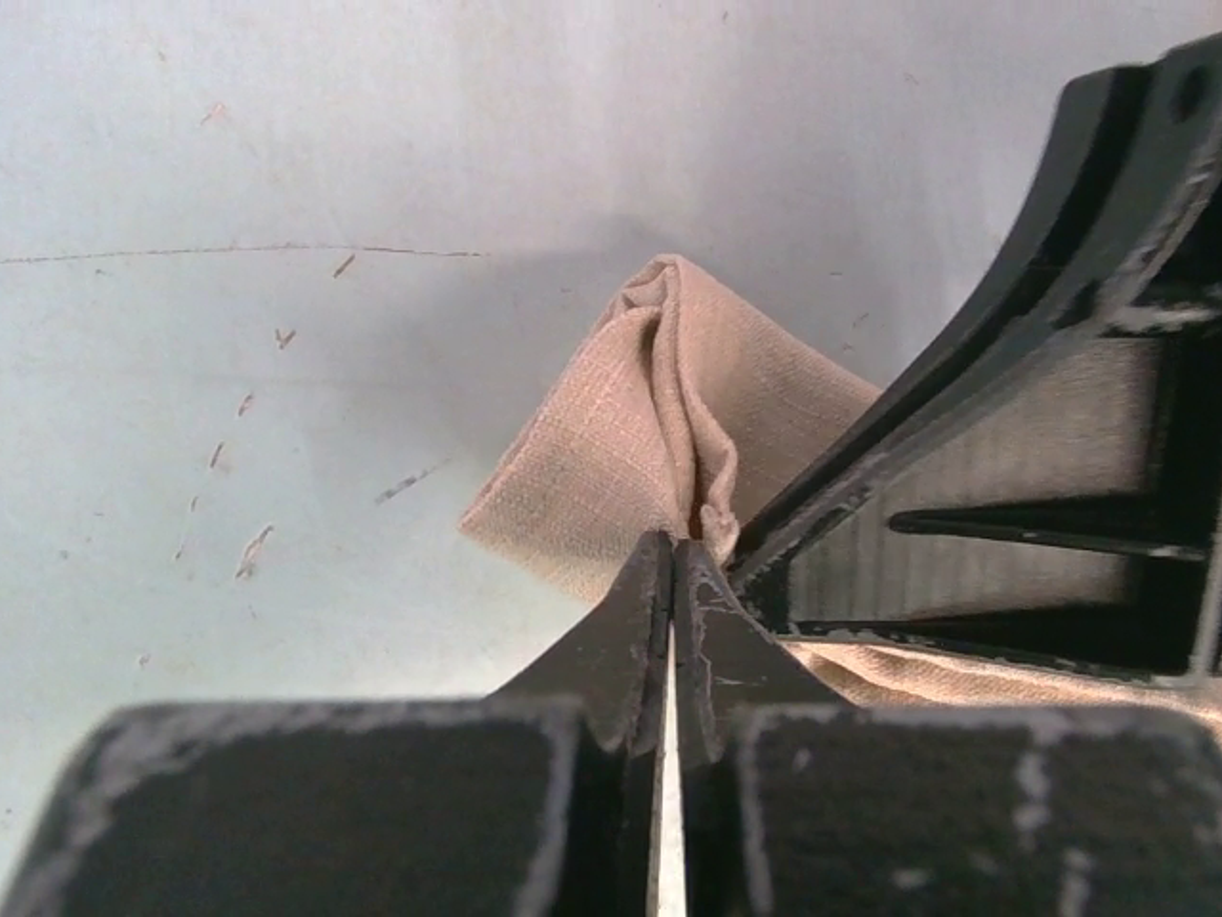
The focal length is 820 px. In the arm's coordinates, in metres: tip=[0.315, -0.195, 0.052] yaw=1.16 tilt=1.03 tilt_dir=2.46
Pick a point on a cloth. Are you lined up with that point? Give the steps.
Cloth: pixel (695, 405)
Spot straight below the gripper: (603, 555)
Error right in the image ≈ 0.007 m
Error up in the image ≈ 0.030 m
Image right, in the arm's axes = (cos(yaw), sin(yaw)) = (cos(1.16), sin(1.16)) = (0.399, 0.917)
Image up, in the arm's axes = (-sin(yaw), cos(yaw)) = (-0.917, 0.399)
Move = error right × image right + error up × image up = 0.007 × (0.399, 0.917) + 0.030 × (-0.917, 0.399) = (-0.025, 0.018) m
Target = tip + move = (0.315, -0.195) + (-0.025, 0.018) = (0.290, -0.177) m
Distance to move = √((-0.025)² + 0.018²) = 0.031 m
Lined up (within 0.02 m)? 0.031 ≥ 0.02, so no
